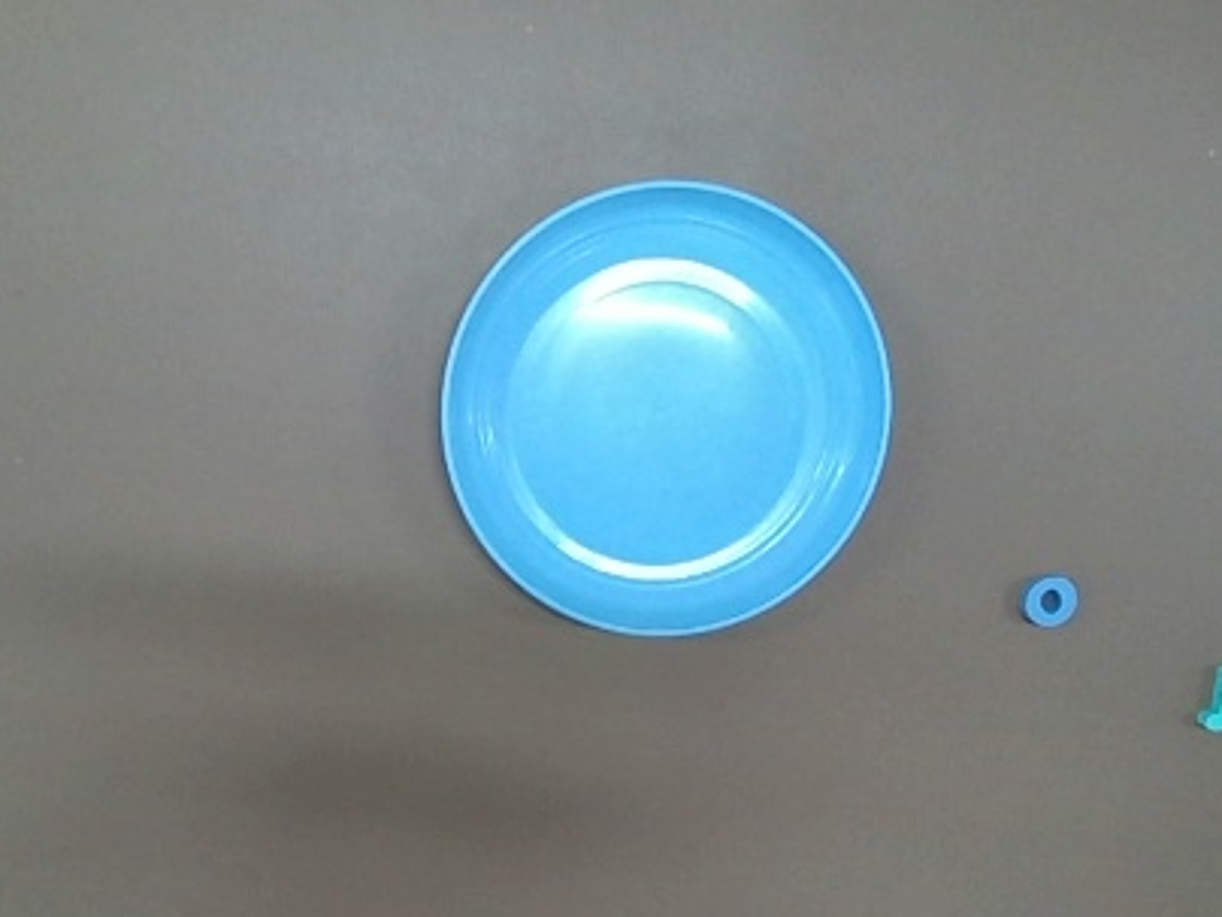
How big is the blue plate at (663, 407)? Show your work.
Real span: about 19.7 cm
Edges: (666, 183), (666, 634)
Span in the image = 634 - 183 = 451 px
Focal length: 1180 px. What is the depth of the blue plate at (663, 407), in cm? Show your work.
Distance = focal length * real span / span in the image = 1180 * 19.7 / 451 = 51.5 cm
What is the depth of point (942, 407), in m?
0.54
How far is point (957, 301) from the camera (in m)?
0.53
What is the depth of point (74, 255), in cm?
51.0
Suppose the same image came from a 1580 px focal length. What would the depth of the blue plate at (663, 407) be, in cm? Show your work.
Distance = focal length * real span / span in the image = 1580 * 19.7 / 451 = 69.0 cm
